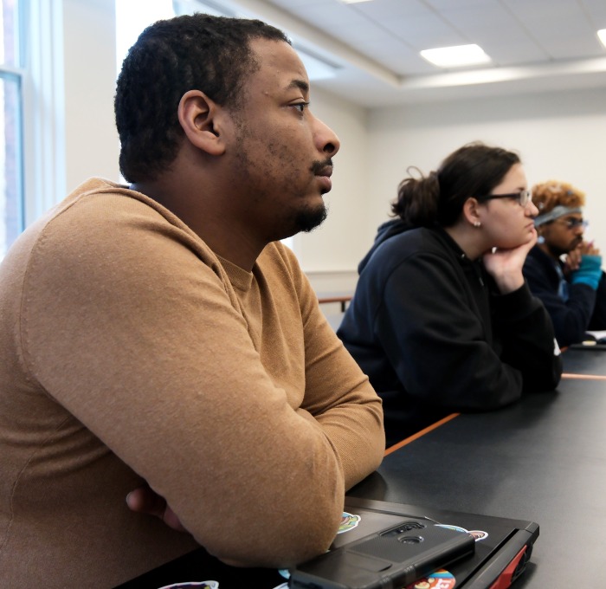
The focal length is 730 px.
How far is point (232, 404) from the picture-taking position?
0.69 m

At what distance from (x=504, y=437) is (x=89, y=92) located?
363 centimetres

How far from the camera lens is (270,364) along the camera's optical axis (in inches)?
42.2

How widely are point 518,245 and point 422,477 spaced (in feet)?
4.10

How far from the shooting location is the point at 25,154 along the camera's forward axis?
13.8 ft

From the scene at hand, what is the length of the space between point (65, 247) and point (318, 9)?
5126mm

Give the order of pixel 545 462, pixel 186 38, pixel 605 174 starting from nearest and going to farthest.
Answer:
pixel 186 38, pixel 545 462, pixel 605 174

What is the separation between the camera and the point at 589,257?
347cm

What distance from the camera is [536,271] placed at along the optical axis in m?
3.08

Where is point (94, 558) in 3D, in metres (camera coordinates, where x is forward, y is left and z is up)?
(0.81, 0.23, -0.29)

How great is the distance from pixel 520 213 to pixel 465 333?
565 millimetres

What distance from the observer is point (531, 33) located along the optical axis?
589cm

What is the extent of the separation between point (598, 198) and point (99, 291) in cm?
729

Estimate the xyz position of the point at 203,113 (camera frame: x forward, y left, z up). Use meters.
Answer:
(0.95, 0.13, 0.24)

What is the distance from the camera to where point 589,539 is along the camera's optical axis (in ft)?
2.76

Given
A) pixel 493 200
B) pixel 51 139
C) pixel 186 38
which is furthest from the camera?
pixel 51 139

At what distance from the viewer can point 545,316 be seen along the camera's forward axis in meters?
2.09

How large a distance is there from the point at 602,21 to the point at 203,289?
5792 mm

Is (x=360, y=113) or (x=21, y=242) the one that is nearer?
(x=21, y=242)

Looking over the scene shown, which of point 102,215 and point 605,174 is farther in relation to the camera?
point 605,174

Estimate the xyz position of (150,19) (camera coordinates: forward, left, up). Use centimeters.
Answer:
(482, 101, 182)

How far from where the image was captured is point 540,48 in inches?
249

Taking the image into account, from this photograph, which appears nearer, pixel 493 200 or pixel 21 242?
pixel 21 242
